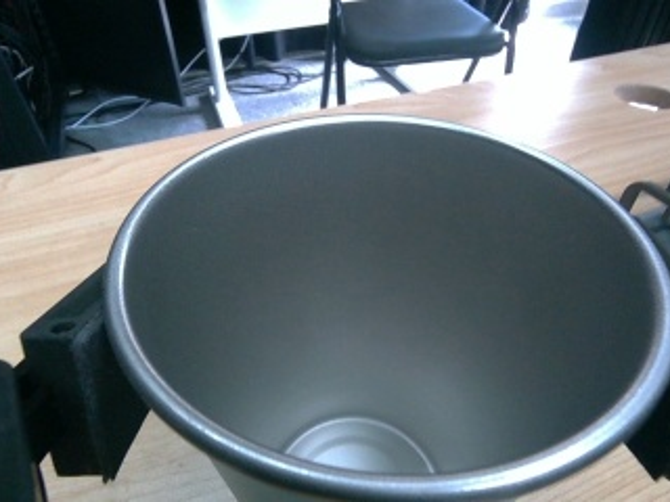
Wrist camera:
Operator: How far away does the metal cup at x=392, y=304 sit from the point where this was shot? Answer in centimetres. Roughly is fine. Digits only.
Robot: 13
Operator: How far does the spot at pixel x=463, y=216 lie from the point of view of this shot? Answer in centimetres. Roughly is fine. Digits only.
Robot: 11
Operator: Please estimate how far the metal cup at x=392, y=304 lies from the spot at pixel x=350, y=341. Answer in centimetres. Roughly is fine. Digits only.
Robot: 2
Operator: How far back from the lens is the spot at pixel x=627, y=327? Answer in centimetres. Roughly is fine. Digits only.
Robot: 7
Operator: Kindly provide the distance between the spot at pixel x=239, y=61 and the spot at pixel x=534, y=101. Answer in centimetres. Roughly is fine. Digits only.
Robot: 178
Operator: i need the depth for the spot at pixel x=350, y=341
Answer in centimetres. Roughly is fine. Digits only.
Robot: 14
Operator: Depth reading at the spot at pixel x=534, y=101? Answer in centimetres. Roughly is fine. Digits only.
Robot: 38
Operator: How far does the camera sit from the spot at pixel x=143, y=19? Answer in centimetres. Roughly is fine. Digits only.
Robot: 134
